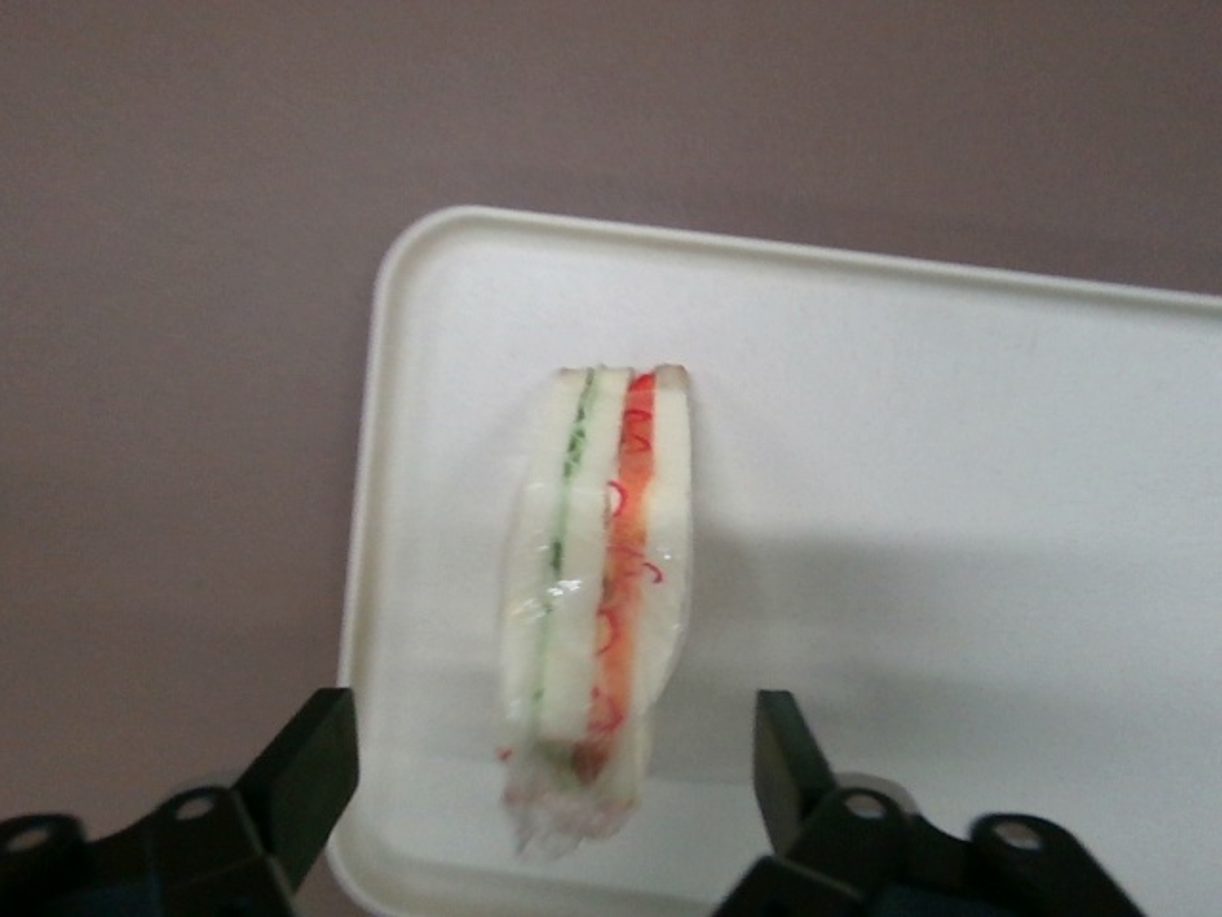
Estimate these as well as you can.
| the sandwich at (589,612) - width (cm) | 5 |
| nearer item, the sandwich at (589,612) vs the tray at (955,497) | sandwich |
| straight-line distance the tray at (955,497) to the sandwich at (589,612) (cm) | 15 |
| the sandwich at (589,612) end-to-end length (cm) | 14 |
